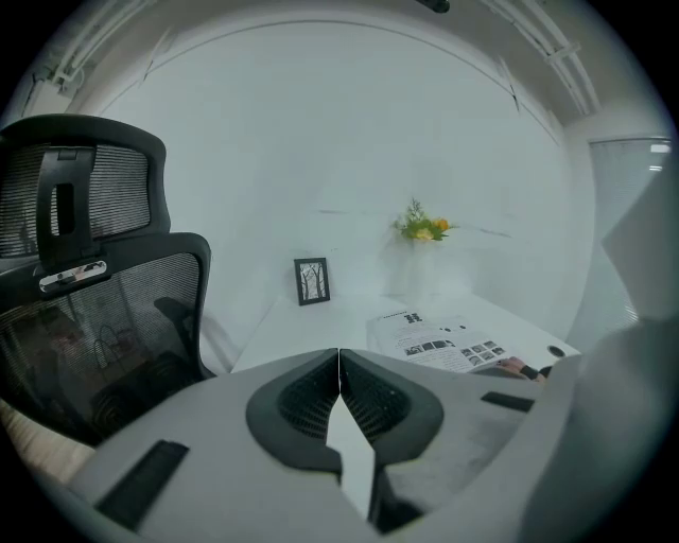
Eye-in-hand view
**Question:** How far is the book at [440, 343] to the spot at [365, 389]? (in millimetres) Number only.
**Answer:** 276

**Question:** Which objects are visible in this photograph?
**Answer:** The photograph shows a mesh office chair, a white table, a framed picture, yellow and orange flowers with greenery, printed pages, and a gripper with dark jaws.

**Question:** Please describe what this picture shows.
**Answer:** This wide-angle view from a gripper shows a white table against a pale wall, bearing a small framed picture, a flower arrangement and printed material, with a black mesh office chair to the left.

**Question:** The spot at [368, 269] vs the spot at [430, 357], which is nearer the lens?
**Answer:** spot at [430, 357]

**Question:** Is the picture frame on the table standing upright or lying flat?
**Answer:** The picture frame is standing upright.

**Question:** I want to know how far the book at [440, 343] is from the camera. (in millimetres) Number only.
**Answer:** 267

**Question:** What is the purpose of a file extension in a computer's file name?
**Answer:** A file extension indicates the format of the file, which helps the operating system select a suitable program to open it.

